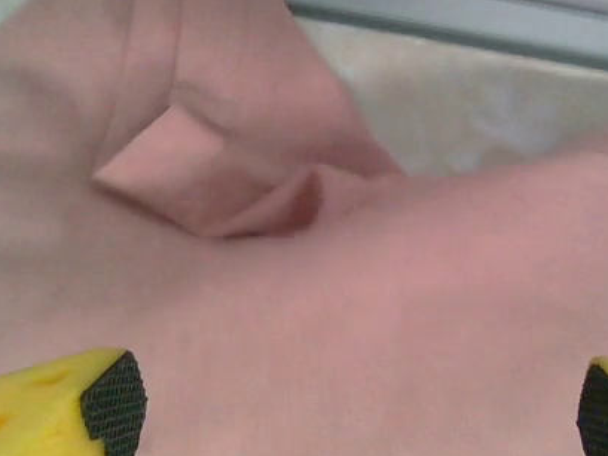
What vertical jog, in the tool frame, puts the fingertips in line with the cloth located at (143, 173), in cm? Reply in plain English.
Move the gripper 2.6 centimeters down.
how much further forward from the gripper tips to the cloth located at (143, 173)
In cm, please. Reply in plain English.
12.7 centimeters along the approach axis.
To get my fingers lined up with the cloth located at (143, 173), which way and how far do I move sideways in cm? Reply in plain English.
8.2 centimeters to the left or so.
